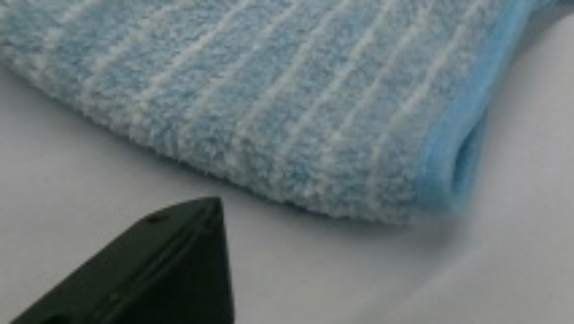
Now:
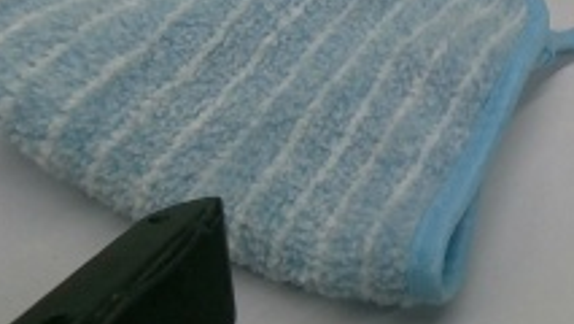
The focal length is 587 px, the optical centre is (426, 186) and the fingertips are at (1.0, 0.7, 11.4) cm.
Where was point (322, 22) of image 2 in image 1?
out of view
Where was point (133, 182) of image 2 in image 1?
[131, 97]
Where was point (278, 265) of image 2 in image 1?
[282, 181]
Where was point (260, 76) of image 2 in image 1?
[261, 6]
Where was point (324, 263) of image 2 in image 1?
[329, 175]
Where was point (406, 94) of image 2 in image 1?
[411, 24]
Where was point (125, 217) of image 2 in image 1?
[121, 137]
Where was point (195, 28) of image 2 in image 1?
out of view
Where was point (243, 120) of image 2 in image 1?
[245, 44]
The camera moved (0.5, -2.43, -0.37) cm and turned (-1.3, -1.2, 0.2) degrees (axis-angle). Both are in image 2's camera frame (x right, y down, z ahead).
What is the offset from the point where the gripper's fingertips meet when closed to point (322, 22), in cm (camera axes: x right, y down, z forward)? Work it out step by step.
In image 1: out of view, so can't triangulate
Depth ≈ 19.3 cm
Right of the camera = (x - centre x) · depth / focal length = (322 - 426) · 19.3 / 587 = -3.4 cm
Down from the camera = (y - centre y) · depth / focal length = (22 - 186) · 19.3 / 587 = -5.4 cm
From the fingertips = (right, down, depth) - fingertips = (-3.4, -5.4, 19.3) - (1.0, 0.7, 11.4) = (-4.4, -6.1, 7.9) cm
Is that point where the fingertips would close? no
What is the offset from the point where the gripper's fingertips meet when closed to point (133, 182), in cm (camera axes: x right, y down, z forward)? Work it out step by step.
In image 1: (131, 97)
Lens distortion: small
Without the rotation = (131, 97) rotated by (1.3, 1.2, -0.2) degrees = (145, 85)
Shift in y = 85 - 182 = -97 px
Pixels from centre = 85 - 186 = -101 px
Depth = (focal length · move down - pixels from centre · move ahead) / shift = (587 · (-2.43) - (-101) · (-0.37)) / (-97) = (-1426.41 - 37.37) / (-97) = -1463.78 / (-97) = 15.1 cm
Right of the camera = (x - centre x) · depth / focal length = (133 - 426) · 15.1 / 587 = -7.5 cm
Down from the camera = (y - centre y) · depth / focal length = (182 - 186) · 15.1 / 587 = -0.1 cm
From the fingertips = (right, down, depth) - fingertips = (-7.5, -0.1, 15.1) - (1.0, 0.7, 11.4) = (-8.5, -0.8, 3.7) cm
Is that point where the fingertips would close? no
